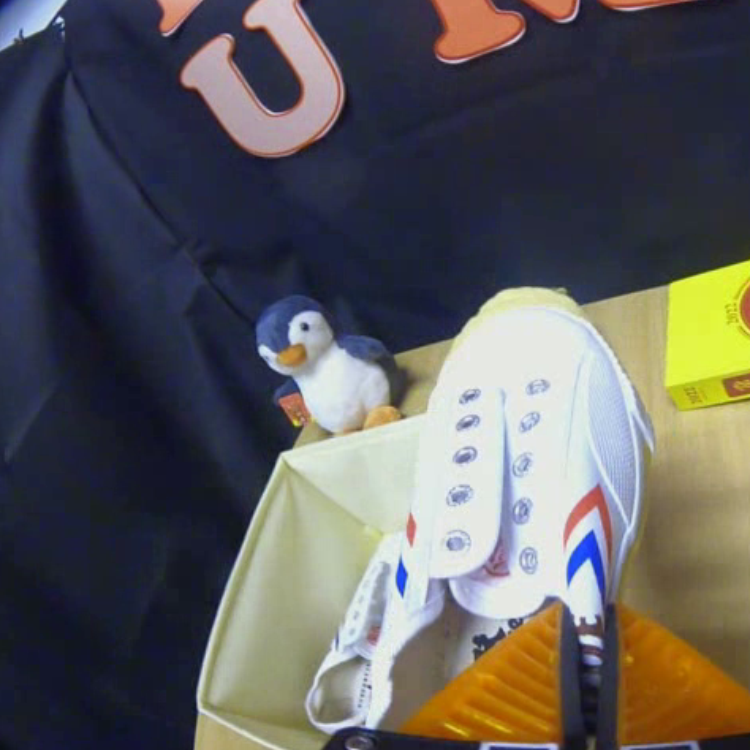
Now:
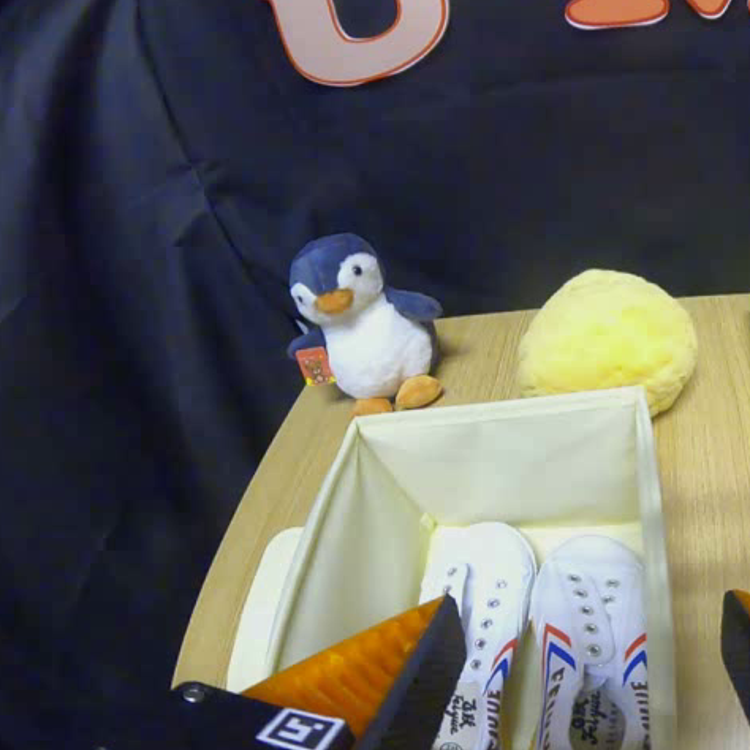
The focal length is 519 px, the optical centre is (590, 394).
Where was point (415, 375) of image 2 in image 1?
[376, 407]
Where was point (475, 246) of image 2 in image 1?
[433, 277]
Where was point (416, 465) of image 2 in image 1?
[336, 486]
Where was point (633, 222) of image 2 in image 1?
[562, 232]
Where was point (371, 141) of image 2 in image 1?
[320, 200]
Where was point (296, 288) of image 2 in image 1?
[261, 348]
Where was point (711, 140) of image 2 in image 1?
[607, 139]
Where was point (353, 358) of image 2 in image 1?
[320, 399]
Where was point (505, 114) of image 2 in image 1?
[420, 156]
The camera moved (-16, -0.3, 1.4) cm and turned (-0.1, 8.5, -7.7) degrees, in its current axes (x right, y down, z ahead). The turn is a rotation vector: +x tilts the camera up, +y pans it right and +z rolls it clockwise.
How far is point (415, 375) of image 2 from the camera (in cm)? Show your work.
Same point in image 1: (376, 407)
Lens distortion: too large to triangulate
Depth: about 55.8 cm
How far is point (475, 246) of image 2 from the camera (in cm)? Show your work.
Same point in image 1: (433, 277)
Lens distortion: too large to triangulate
Depth: about 71.4 cm
